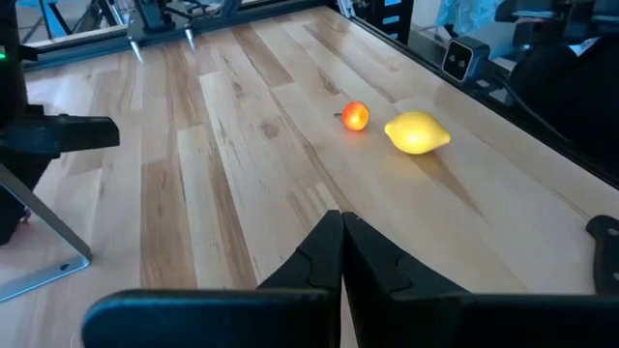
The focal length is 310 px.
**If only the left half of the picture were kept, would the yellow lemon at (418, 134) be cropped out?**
yes

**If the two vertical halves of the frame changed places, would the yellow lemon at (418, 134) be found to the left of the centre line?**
yes

